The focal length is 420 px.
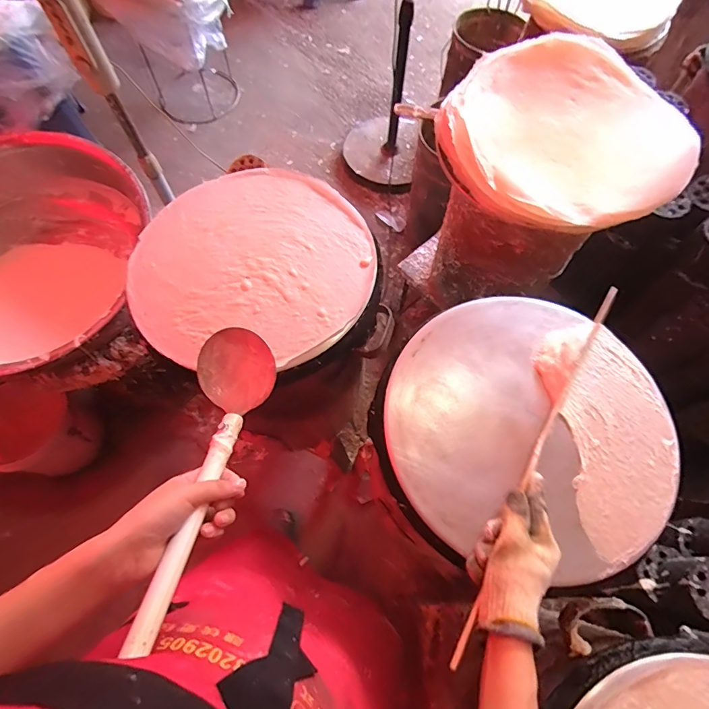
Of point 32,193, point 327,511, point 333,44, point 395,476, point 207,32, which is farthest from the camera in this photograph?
point 333,44

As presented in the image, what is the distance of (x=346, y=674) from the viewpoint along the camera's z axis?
0.49 metres

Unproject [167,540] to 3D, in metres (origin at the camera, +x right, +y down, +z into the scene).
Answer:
(-0.164, 0.163, 0.370)

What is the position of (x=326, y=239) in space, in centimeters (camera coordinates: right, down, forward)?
(-4.4, -18.2, 66.9)

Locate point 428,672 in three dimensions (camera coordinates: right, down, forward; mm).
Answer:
(154, 655, 871)

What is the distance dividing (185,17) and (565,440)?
5.734 feet

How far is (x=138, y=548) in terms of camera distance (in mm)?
345

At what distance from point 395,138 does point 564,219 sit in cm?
132.9

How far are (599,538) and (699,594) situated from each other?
32.3 cm

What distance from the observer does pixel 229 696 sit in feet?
1.09

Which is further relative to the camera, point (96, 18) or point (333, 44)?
point (333, 44)

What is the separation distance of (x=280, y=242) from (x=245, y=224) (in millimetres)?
74

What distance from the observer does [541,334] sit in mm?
609

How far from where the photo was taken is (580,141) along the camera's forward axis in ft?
2.21

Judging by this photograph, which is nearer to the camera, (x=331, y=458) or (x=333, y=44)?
(x=331, y=458)

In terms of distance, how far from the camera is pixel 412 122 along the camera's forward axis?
178.4cm

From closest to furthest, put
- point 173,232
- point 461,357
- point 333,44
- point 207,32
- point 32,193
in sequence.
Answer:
point 461,357, point 173,232, point 32,193, point 207,32, point 333,44

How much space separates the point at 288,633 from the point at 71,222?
1.06 m

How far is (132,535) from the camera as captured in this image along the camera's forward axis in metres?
0.34

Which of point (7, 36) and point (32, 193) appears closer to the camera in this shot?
point (32, 193)

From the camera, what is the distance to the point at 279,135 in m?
1.91

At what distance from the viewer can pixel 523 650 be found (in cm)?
36.6

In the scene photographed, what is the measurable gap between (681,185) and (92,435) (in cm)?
158.2
